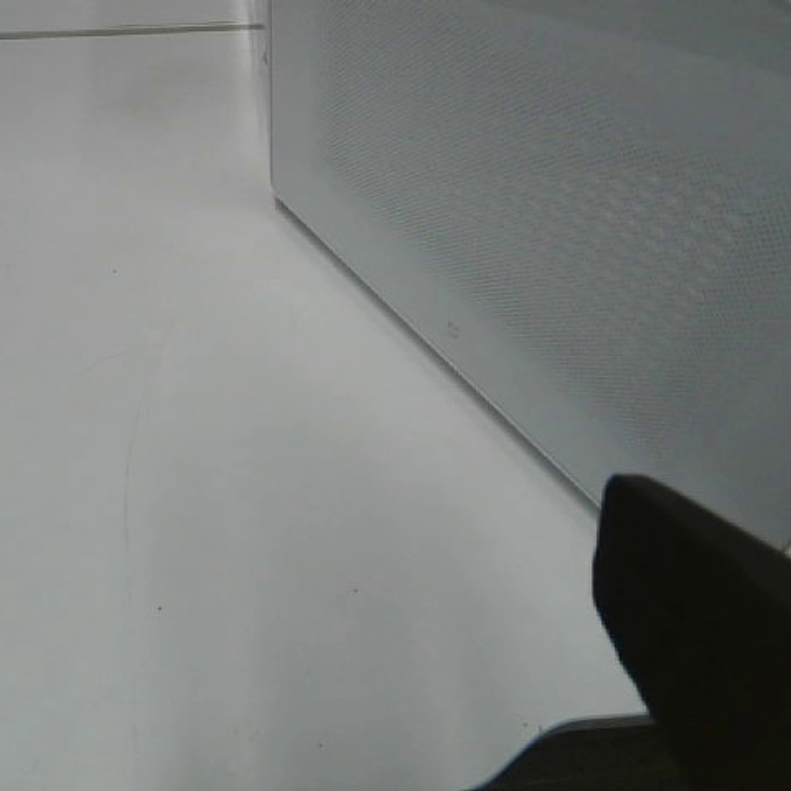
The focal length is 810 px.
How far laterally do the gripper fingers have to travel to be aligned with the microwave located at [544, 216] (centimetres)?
Right: 11.4cm
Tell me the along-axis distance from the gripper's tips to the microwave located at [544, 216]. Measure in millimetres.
234mm
